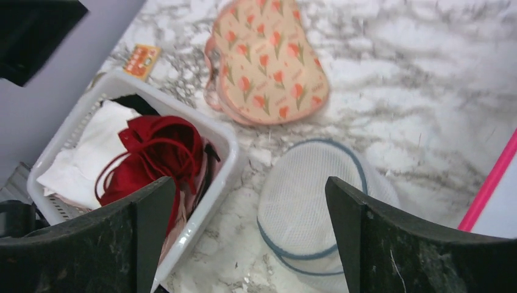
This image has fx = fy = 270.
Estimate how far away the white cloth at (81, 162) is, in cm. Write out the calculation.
Real span ≈ 18.0 cm
Opposite edges: (65, 200), (110, 101)
Apparent span = √((110 - 65)² + (200 - 101)²) = 109 px
Distance from the camera = focal length × real span / apparent span = 270 × 18.0 / 109 = 44.6 cm
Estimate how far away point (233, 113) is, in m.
0.46
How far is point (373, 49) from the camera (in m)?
0.45
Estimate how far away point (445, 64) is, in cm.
39.6
